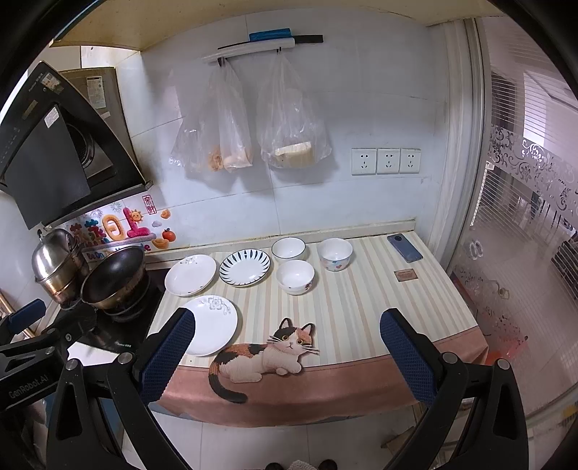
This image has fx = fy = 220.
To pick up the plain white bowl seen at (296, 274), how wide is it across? I'd say 11.1 cm.
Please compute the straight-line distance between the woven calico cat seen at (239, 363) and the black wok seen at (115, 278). Roughly 60.8 cm in a straight line.
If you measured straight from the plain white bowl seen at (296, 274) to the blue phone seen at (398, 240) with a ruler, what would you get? ~42.5 cm
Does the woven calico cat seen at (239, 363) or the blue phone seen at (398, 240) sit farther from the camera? The blue phone is the more distant one.
